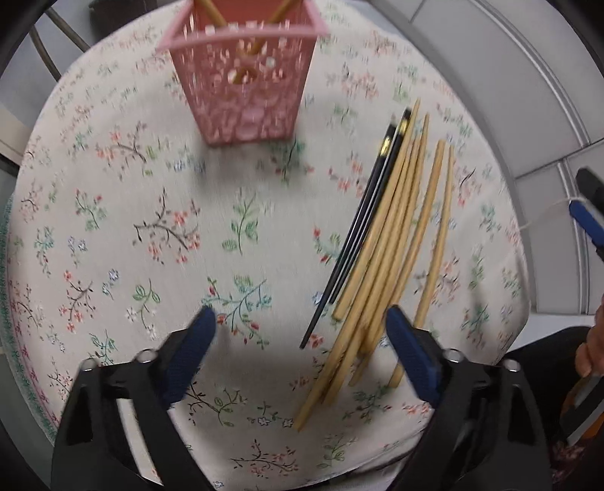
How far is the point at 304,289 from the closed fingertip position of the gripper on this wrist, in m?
0.03

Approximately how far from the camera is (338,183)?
170mm

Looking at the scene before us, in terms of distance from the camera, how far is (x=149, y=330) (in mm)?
133

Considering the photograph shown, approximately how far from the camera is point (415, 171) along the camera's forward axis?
18.1 centimetres

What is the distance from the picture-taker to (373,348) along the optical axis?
15.6cm

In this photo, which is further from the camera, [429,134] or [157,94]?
[429,134]

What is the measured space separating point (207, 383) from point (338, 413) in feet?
0.33

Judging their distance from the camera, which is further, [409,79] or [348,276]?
[409,79]

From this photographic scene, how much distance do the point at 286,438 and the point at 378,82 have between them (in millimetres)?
346

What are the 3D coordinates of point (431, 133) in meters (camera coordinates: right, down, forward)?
(0.135, -0.119, 0.195)

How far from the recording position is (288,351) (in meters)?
0.15

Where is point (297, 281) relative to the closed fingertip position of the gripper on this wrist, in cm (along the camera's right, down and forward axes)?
(-0.3, -1.1, 2.5)

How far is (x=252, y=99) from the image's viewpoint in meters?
0.12

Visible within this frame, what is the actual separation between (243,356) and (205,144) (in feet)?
0.52

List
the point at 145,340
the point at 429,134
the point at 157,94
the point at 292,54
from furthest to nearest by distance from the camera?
1. the point at 429,134
2. the point at 157,94
3. the point at 145,340
4. the point at 292,54

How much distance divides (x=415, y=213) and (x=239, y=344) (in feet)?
0.56

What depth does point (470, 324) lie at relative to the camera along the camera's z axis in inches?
6.81

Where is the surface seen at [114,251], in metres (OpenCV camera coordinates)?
(-0.143, 0.004, 0.136)

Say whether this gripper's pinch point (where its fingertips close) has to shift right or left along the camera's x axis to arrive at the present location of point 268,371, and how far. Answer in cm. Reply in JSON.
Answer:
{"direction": "left", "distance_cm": 2.3}

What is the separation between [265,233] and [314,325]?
71mm

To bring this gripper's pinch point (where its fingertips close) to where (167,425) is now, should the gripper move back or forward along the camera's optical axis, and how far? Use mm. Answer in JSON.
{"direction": "back", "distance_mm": 92}

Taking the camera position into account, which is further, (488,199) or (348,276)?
(488,199)

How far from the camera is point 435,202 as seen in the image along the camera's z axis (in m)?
0.18

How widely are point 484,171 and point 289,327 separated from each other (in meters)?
0.27

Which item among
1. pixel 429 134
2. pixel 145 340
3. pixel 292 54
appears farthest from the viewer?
pixel 429 134

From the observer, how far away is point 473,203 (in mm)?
192

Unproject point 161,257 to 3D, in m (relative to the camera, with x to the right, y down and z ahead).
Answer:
(-0.100, 0.008, 0.143)
